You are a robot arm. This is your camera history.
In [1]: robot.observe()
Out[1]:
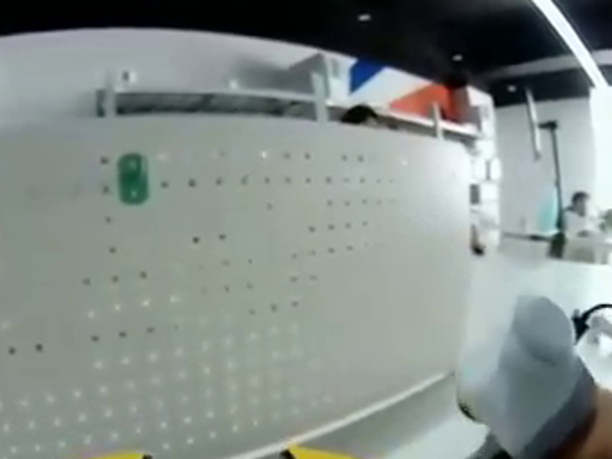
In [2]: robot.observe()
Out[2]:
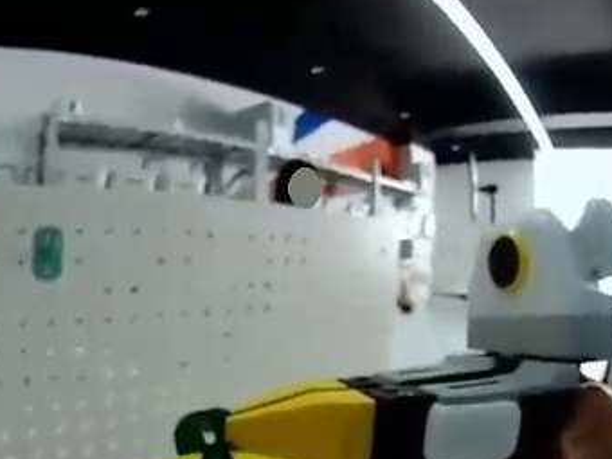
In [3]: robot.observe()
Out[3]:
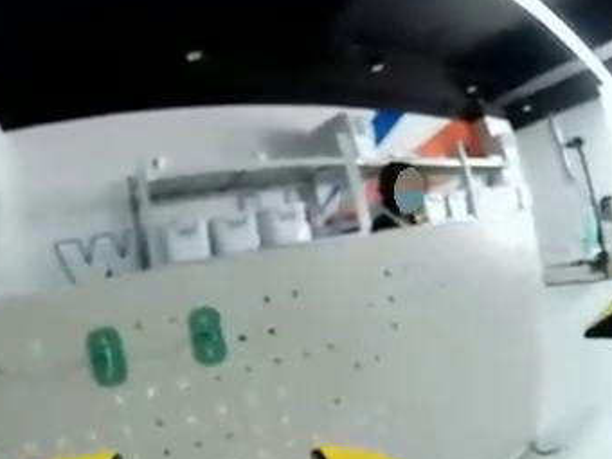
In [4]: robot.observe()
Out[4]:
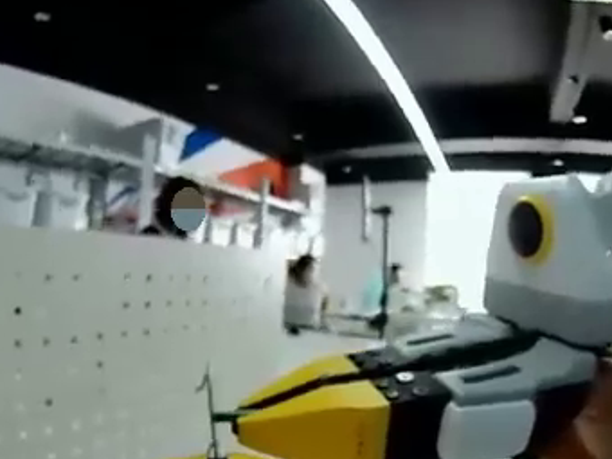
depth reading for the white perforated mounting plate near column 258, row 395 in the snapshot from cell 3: 0.28 meters.
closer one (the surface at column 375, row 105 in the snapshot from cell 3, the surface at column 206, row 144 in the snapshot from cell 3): The surface at column 206, row 144 in the snapshot from cell 3.
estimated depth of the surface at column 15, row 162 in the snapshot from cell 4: 2.12 meters.
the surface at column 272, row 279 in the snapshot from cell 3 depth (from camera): 0.31 meters.
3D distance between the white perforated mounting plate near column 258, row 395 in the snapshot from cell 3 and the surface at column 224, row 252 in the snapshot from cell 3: 2.02 meters.
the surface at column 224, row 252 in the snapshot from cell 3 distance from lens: 2.25 meters.
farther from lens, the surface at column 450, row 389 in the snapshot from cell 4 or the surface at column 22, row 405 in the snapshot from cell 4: The surface at column 22, row 405 in the snapshot from cell 4.
